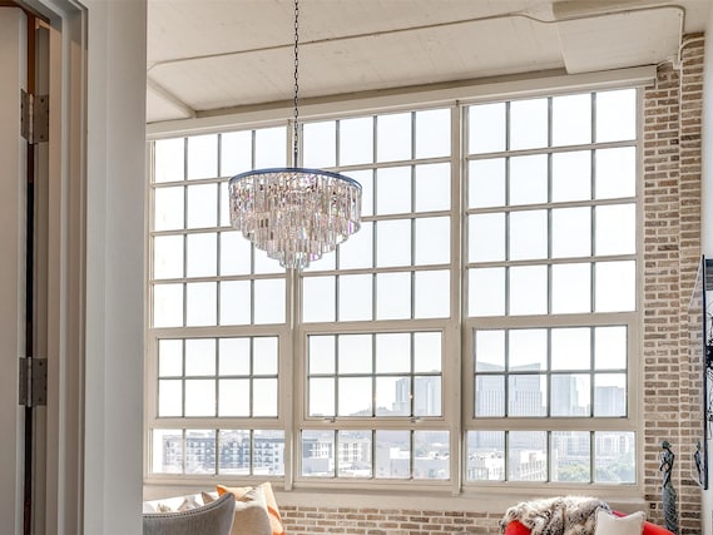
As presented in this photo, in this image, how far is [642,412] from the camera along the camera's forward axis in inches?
239

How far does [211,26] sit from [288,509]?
3577 mm

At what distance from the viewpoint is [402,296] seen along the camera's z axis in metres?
6.82

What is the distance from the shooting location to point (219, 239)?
7366 millimetres

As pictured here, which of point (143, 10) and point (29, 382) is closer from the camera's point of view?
point (29, 382)

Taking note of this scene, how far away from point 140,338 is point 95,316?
26 cm

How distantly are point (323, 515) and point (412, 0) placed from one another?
12.4 ft

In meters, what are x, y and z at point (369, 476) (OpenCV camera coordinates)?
(0.10, 1.59, 6.76)

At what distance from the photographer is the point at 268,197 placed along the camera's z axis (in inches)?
194

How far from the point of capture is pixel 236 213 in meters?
5.04

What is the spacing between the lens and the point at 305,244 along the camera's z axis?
5.04 meters

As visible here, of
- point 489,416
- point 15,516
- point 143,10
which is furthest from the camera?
point 489,416

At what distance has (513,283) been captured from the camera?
656 centimetres

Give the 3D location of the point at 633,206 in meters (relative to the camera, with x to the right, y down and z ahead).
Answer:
(1.97, -0.44, 6.30)

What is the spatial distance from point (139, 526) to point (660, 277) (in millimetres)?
4555

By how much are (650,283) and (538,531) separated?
1860mm

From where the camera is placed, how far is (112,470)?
7.61 ft

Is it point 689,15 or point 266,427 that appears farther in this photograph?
point 266,427

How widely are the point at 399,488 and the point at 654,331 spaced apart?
218 cm

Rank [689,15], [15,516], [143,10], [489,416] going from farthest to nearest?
[489,416] → [689,15] → [143,10] → [15,516]

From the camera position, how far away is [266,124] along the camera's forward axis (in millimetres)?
7224

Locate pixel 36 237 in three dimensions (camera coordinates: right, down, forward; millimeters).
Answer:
(-806, -76, 2252)

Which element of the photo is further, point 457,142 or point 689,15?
point 457,142
